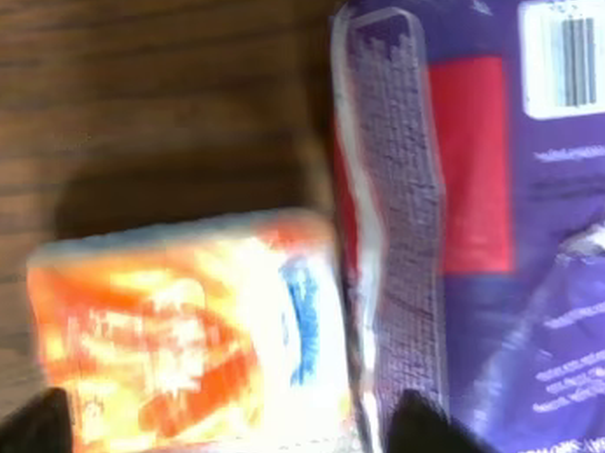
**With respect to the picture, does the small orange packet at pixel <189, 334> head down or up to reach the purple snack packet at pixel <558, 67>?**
up

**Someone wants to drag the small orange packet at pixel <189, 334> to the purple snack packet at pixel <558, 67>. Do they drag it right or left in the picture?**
right

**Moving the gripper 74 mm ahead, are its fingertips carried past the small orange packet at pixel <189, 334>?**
yes

